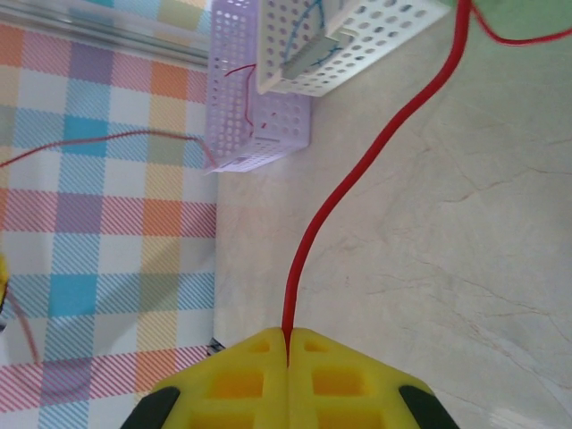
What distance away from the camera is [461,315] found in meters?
0.249

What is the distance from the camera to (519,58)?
0.222 metres

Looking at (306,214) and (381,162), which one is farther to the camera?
(306,214)

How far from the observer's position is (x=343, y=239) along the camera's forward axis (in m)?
0.380

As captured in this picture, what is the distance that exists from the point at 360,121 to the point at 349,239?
0.406 ft

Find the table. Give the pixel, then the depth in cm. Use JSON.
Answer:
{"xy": [465, 269], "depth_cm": 24.9}

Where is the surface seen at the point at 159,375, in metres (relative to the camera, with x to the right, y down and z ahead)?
(-0.280, 0.366, 0.797)

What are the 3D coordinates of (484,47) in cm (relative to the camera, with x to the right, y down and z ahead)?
(14.2, -11.8, 24.3)

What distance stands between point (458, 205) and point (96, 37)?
34.39 inches

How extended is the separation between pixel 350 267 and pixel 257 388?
0.306 m

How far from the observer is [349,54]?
324 millimetres

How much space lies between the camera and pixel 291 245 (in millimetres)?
487

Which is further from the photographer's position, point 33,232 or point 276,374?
point 33,232

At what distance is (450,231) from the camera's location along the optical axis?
26.2 centimetres

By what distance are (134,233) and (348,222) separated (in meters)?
0.596

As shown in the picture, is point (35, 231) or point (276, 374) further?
point (35, 231)

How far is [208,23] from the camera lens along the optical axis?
79.3 centimetres

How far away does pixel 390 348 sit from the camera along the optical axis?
0.309 meters
